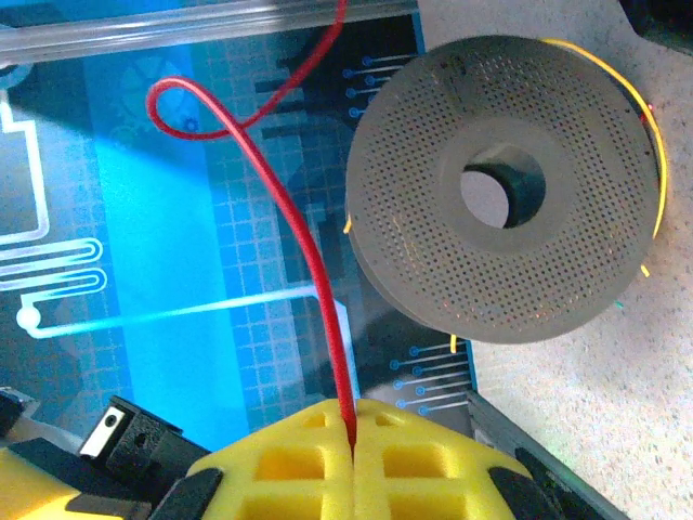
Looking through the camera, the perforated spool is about 26.1 centimetres away.
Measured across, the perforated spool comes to 19.8 centimetres.
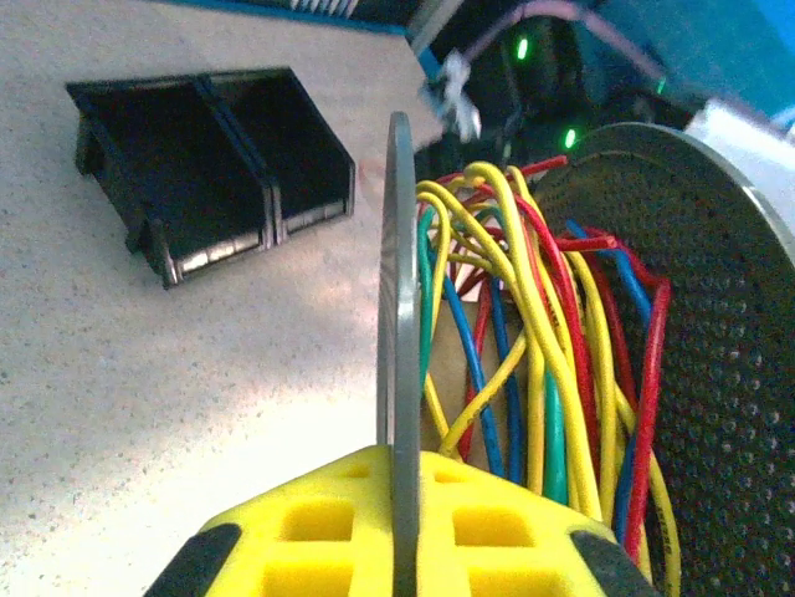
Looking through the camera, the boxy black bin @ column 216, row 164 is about 49.6 centimetres away.
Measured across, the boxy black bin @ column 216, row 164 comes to 23.9 centimetres.
